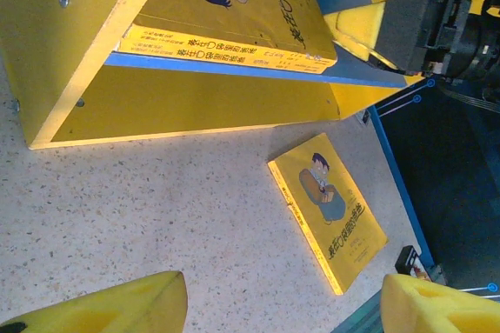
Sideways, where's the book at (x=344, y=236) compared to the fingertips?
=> right 92 millimetres
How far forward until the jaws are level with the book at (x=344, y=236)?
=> 339 millimetres
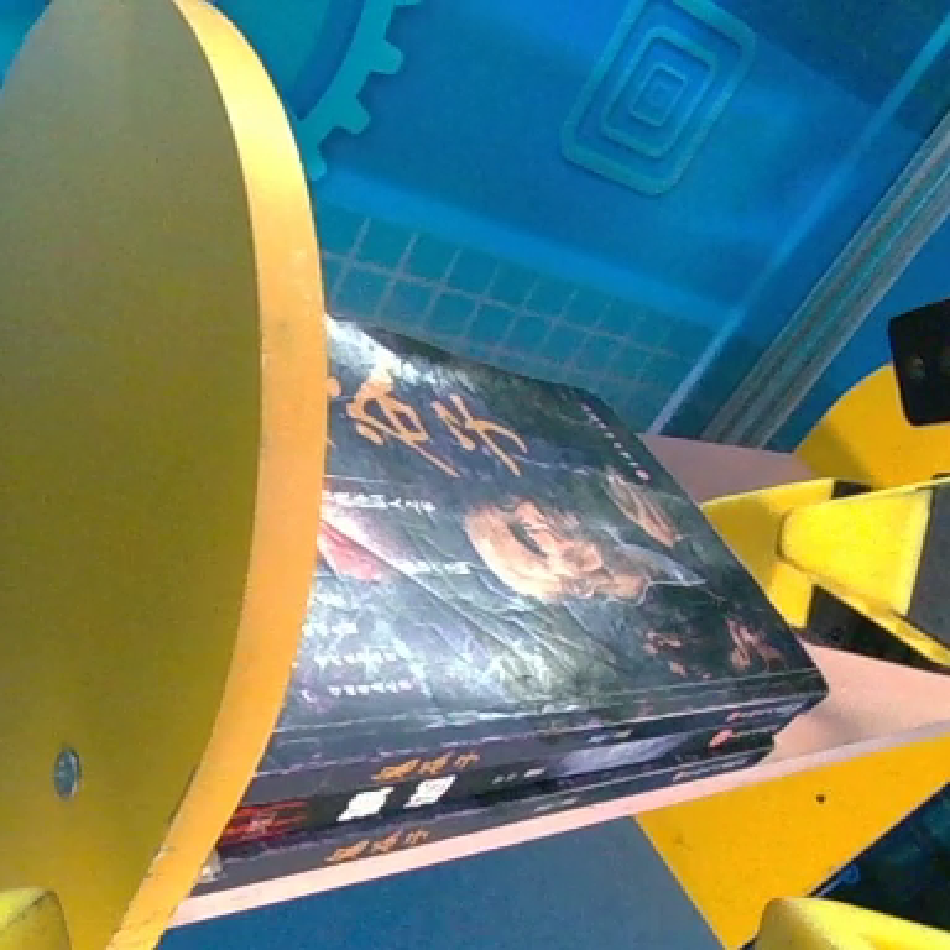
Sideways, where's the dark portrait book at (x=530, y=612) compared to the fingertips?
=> right 31 millimetres
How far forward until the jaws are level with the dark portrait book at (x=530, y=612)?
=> 155 millimetres
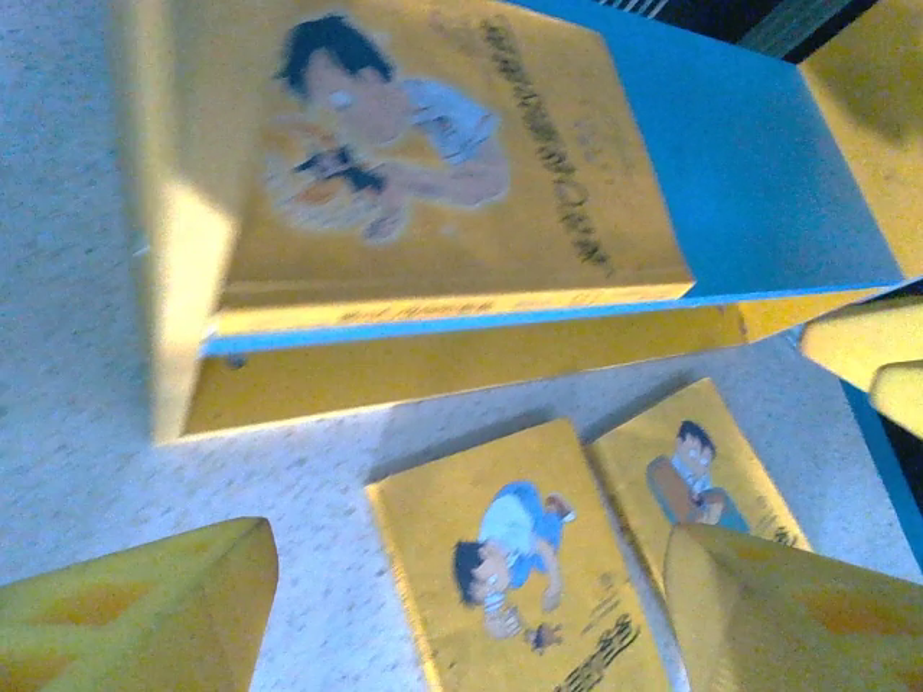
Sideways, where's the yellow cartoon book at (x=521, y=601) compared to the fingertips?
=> right 30 millimetres
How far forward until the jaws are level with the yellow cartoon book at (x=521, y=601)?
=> 153 millimetres
